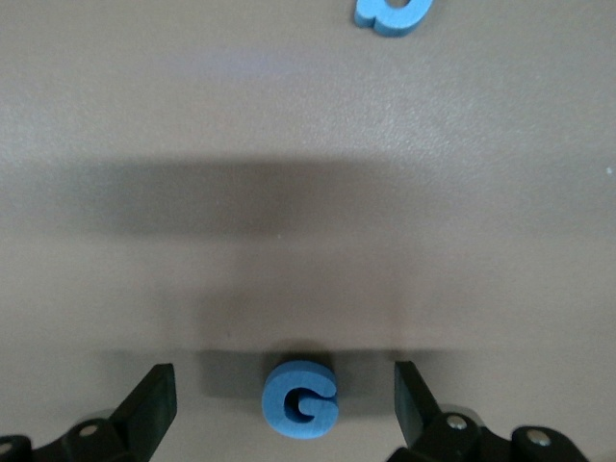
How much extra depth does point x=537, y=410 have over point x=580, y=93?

About 22 millimeters

